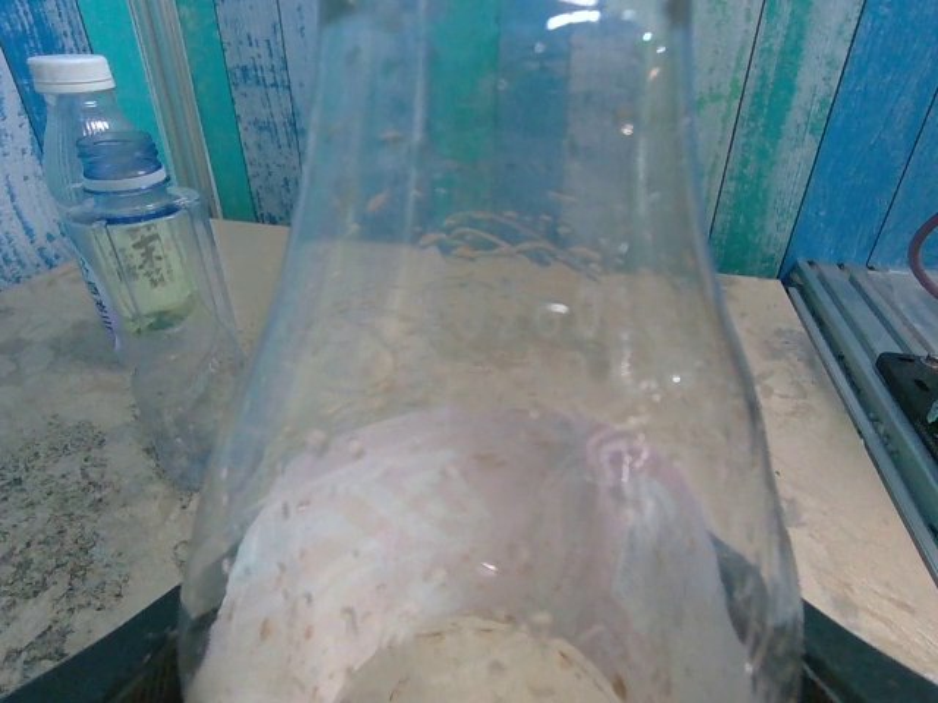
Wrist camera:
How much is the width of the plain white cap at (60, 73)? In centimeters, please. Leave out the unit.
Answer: 2.1
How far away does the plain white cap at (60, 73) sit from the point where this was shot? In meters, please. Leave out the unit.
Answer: 0.320
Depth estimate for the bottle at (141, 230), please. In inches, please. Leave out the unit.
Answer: 9.2
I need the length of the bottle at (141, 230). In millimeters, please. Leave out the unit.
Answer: 145
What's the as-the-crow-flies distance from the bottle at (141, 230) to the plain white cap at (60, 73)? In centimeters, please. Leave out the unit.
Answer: 16.8
